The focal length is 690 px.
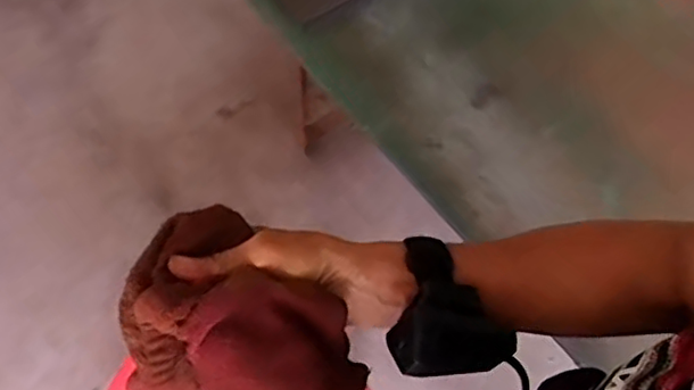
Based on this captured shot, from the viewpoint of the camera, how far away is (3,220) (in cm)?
152.4

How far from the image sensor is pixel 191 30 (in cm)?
164.8

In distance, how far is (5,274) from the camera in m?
1.479

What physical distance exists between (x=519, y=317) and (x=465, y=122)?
1.974 ft

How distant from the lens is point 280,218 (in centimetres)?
149.9

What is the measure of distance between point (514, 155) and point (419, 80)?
18.2 cm

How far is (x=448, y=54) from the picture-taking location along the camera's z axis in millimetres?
1035

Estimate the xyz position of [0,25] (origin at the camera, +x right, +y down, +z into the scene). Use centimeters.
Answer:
(-83.2, -41.0, 171.1)

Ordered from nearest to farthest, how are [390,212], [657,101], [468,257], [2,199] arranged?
[468,257]
[657,101]
[390,212]
[2,199]

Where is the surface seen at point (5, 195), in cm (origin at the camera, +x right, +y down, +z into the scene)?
(-75.9, -0.1, 159.1)

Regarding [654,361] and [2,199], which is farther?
[2,199]

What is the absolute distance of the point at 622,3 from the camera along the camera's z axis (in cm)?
107.1

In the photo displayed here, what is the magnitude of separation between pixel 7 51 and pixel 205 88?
482 mm

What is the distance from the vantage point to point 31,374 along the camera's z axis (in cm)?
139.2

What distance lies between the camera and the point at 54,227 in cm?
151.5

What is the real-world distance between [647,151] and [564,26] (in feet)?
0.763

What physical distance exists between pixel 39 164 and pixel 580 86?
1.111 metres

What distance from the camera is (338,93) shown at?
3.319 ft

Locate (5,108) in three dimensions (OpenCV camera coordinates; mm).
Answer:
(-798, -204, 1668)

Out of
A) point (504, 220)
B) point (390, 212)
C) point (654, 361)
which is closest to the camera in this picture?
point (654, 361)

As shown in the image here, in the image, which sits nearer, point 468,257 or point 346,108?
point 468,257

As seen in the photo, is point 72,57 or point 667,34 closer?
point 667,34

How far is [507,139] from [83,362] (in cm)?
96.3
